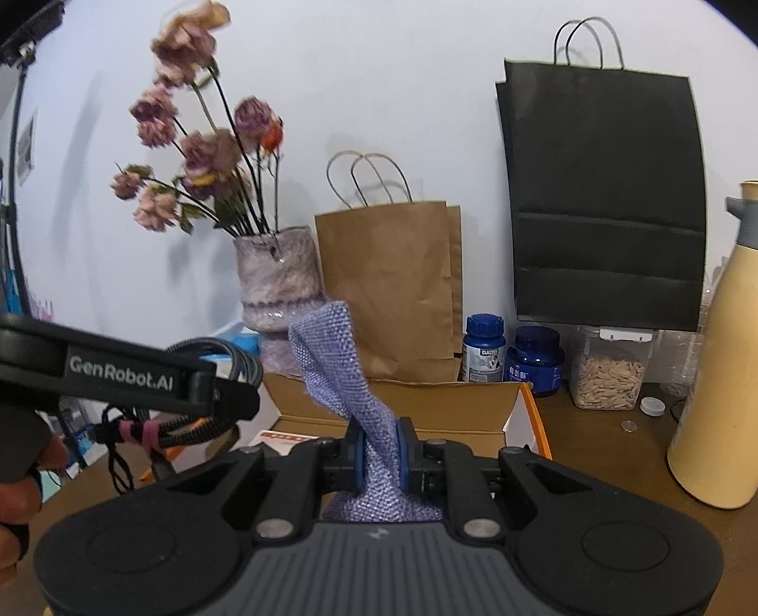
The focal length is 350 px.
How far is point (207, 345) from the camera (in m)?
0.214
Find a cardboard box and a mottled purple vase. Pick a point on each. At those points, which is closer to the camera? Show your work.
Cardboard box: at (485, 415), depth: about 39.0 cm
Mottled purple vase: at (277, 268), depth: about 48.5 cm
Compare the depths: 39.0 < 48.5
Closer: cardboard box
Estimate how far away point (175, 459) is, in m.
0.276
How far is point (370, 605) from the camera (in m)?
0.038
